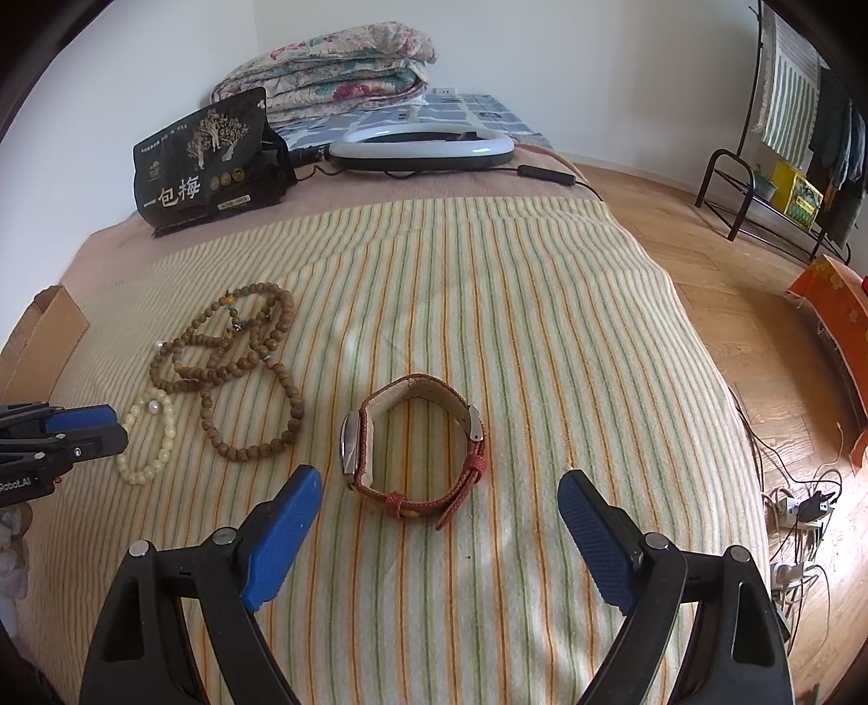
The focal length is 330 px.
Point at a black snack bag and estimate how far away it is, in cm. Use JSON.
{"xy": [221, 162], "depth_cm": 26.5}
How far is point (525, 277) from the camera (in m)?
0.201
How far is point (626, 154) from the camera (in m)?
1.210
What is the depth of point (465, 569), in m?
0.112
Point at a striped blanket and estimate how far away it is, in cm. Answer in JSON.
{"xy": [537, 307], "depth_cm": 18.9}
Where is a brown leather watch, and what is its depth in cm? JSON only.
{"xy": [357, 431], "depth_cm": 12.6}
